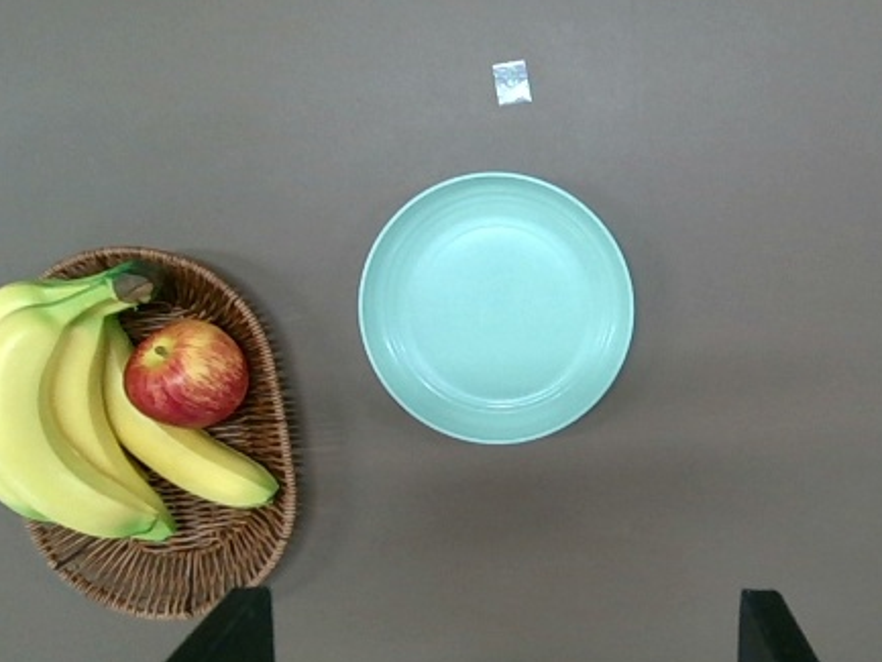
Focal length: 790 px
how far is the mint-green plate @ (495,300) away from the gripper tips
~17.0 inches.

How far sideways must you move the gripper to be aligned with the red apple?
Left: 9.4 inches.

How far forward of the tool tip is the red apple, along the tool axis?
~14.3 inches.

